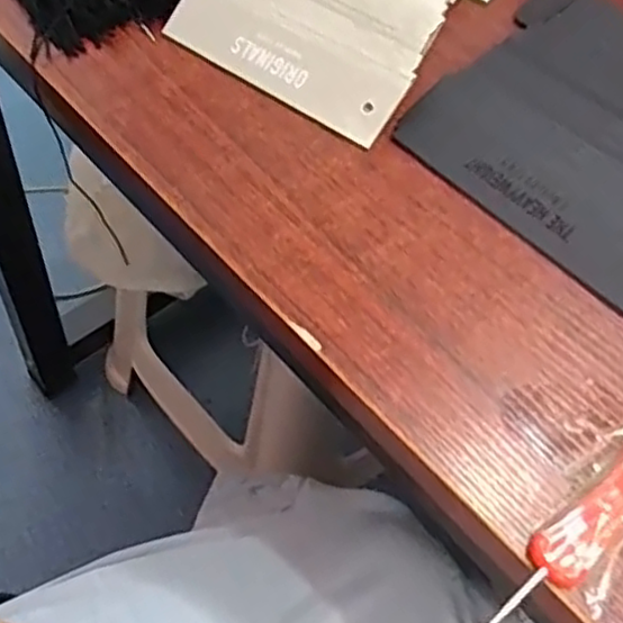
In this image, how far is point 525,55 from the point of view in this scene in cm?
37.8

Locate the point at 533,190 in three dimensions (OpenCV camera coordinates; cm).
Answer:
(9.2, -5.2, 33.8)

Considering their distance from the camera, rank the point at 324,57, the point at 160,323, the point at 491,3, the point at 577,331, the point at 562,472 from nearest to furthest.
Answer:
the point at 562,472 < the point at 577,331 < the point at 324,57 < the point at 491,3 < the point at 160,323

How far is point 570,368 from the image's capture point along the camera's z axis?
0.976 ft

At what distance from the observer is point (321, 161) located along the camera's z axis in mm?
344

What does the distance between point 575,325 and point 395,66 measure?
0.462 feet

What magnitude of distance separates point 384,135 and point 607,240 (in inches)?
4.04

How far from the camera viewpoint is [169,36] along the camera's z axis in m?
0.382

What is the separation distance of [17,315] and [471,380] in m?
0.843

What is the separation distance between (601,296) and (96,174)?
0.480 meters

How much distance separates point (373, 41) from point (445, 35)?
57 mm

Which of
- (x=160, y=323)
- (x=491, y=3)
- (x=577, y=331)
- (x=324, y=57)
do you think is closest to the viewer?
(x=577, y=331)

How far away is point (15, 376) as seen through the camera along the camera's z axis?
1.036m

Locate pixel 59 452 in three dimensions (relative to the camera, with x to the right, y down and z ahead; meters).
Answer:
(-0.341, 0.190, 1.015)

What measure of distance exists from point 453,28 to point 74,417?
81.6 cm

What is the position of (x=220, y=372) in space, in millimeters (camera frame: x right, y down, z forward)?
(-128, 84, 1071)

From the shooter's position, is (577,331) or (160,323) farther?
(160,323)

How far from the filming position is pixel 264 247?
313 mm

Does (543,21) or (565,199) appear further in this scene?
(543,21)

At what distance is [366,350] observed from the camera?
0.290m

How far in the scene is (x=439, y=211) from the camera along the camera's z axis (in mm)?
335

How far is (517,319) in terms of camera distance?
30.8 centimetres

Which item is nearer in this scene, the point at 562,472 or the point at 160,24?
the point at 562,472
